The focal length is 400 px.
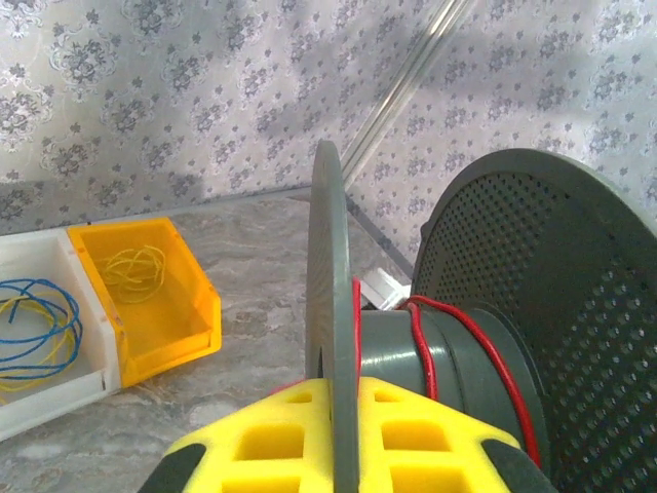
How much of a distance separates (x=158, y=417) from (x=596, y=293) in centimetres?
45.8

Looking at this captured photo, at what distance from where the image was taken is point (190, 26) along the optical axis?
0.457 meters

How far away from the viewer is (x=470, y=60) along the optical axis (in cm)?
77.0

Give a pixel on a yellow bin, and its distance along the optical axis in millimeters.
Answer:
(190,318), 518 millimeters

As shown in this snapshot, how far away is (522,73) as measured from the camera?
2.369 ft

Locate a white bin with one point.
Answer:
(56, 395)

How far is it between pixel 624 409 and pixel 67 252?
0.484 meters

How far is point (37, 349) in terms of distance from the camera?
405mm

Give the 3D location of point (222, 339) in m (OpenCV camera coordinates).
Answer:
(-0.150, 0.124, 0.541)

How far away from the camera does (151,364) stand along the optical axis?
0.430 meters

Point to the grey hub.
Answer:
(462,344)

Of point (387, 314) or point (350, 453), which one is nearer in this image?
point (350, 453)

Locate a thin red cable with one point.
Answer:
[423,359]

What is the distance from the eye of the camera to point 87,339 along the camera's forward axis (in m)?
0.414

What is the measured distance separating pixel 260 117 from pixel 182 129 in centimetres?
13.9

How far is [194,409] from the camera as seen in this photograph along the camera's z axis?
0.460 m

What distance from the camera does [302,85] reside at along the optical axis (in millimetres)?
666

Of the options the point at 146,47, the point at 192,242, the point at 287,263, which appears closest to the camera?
the point at 146,47

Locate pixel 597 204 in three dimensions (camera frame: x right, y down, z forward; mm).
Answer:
(65, -10, 98)

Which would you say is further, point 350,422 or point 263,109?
point 263,109

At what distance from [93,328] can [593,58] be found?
81.6cm
